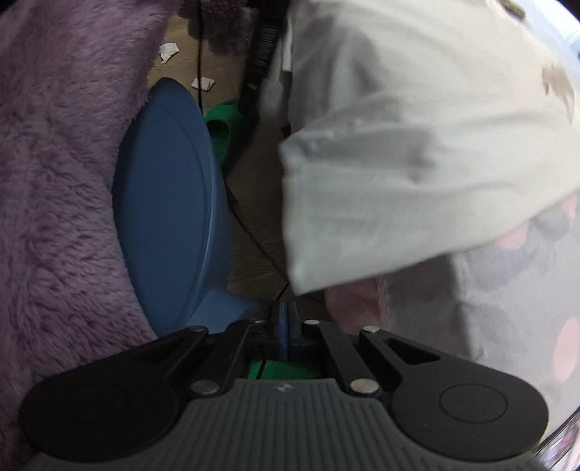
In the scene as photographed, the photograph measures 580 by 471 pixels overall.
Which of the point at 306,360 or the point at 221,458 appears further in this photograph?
the point at 306,360

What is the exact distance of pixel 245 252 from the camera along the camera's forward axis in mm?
794

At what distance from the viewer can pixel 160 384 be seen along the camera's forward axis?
53 mm

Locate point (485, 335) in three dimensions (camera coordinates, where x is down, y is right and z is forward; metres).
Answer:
(0.051, 0.113, 0.116)

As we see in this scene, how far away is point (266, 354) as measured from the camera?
9.1cm

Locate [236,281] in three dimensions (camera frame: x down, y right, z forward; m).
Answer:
(0.109, -0.144, 0.786)

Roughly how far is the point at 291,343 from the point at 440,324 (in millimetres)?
104

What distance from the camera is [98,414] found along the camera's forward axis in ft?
0.13

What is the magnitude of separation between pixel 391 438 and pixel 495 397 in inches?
1.17

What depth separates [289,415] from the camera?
0.05 meters

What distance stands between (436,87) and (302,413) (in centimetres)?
15.5

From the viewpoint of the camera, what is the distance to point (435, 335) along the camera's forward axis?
0.14 meters

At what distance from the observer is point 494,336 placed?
0.11m

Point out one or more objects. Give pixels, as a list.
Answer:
- fuzzy purple plush blanket [62, 174]
- blue plastic stool [167, 203]

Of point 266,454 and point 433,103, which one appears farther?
point 433,103

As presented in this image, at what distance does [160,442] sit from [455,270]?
15.1 centimetres

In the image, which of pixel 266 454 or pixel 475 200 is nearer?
pixel 266 454

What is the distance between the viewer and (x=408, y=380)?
5.6 cm
